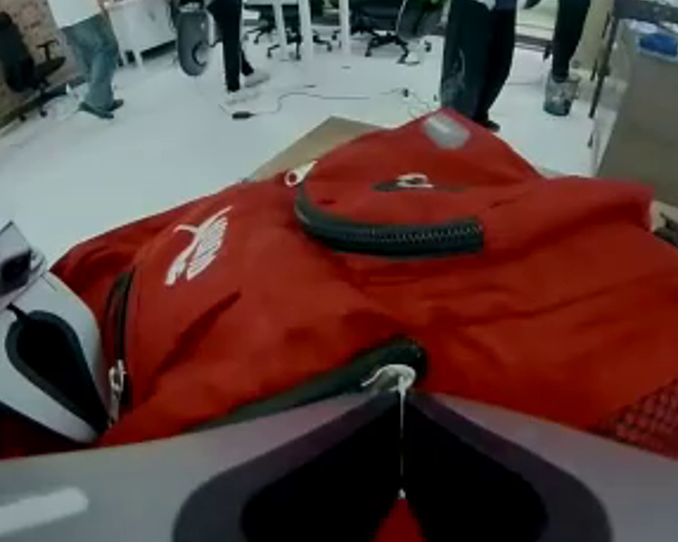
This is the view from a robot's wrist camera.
**Point 532,297 — depth?
a) 2.6 inches
b) 4.8 inches**
b) 4.8 inches

**Let me know the depth of point 366,315.
a) 4.9 inches
b) 2.4 inches
c) 10.4 inches**
a) 4.9 inches

**What depth does the camera see point 631,422 at?
a) 2.5 inches
b) 6.6 inches
c) 4.1 inches**
c) 4.1 inches

